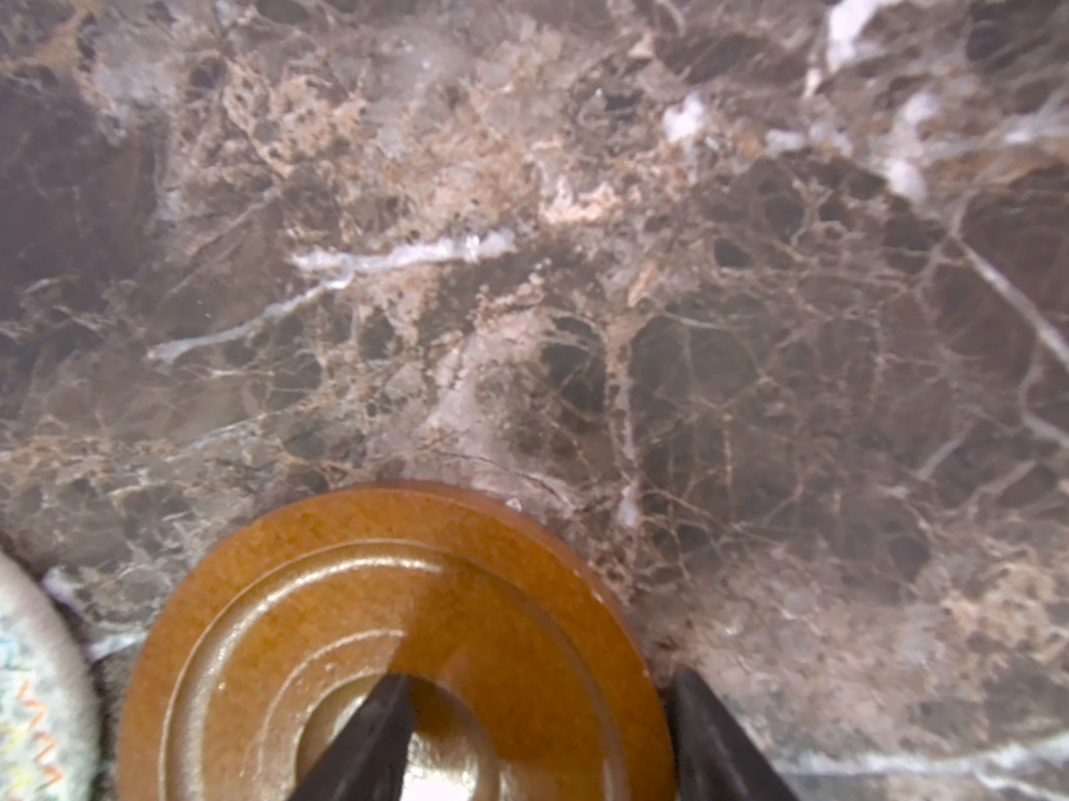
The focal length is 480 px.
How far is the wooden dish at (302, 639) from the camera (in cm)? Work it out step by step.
Physical size ≈ 9.9 cm
Edge pixels: (136, 668), (646, 668)
Size in the image = 646 - 136 = 510 px
Distance = focal length × physical size / size in the image = 480 × 9.9 / 510 = 9.3 cm
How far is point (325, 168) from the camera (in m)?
0.101
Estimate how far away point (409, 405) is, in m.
0.101
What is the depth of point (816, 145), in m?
0.094
